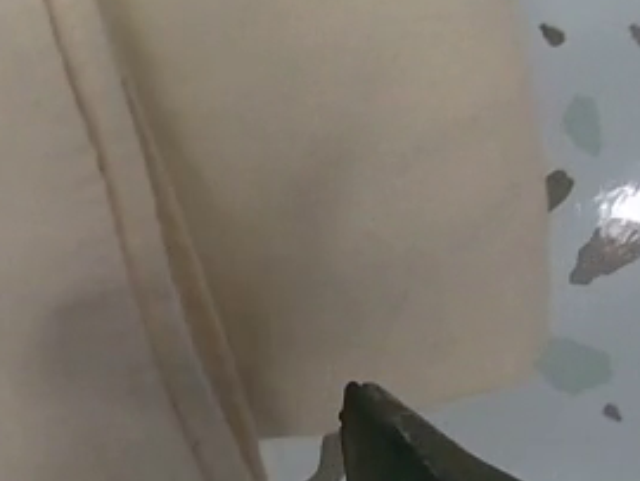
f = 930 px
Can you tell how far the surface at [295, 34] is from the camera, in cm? Approximately 16.7cm.
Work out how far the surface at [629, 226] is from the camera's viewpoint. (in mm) The depth is 219mm.
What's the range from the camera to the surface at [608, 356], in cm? Its depth is about 22.5cm.
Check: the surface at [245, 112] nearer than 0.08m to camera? no
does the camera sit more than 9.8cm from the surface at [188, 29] yes
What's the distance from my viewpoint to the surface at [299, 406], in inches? I'd estimate 7.2in.
